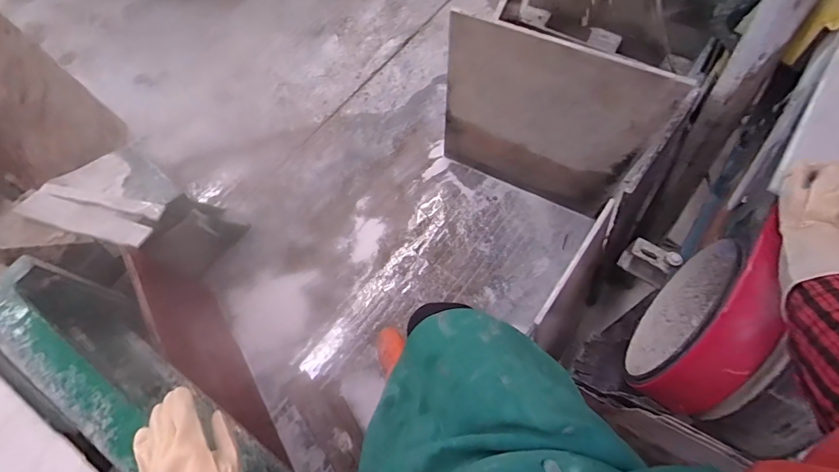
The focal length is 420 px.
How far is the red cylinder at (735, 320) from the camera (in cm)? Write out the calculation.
Edge pixels: (776, 214), (634, 389)
Real size ≈ 35.3 cm
Size in the image = √((776 − 634)² + (389 − 214)²) = 225 px
Depth = focal length × real size ÷ size in the image = 420 × 35.3 ÷ 225 = 65.9 cm
